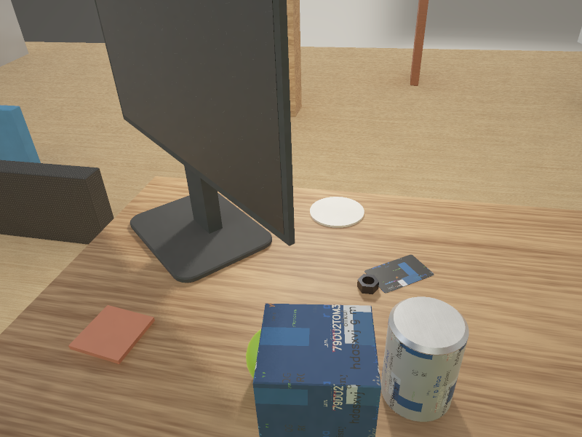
Input: distance camera the coaster seen at (337, 212)
I need it in cm.
Output: Depth: 79.3 centimetres.
Input: Give the depth of the can seen at (423, 357) relative to the camera. I need it in cm.
Output: Estimated at 40.9 centimetres.
Input: Is the surface at (567, 179) more remote from the camera than the nut seen at (366, 281)?
Output: Yes.
Input: I need the depth offset of the surface at (240, 355) relative to the surface at (278, 129), please. I need it in cm.
Output: About 9.9 centimetres.
Input: Estimate depth: the surface at (156, 245). I need it in cm.
Output: It's roughly 71.7 centimetres from the lens.
Input: camera to the card seen at (399, 273) distance pls
I need it in cm.
Output: About 65.6 centimetres from the camera.
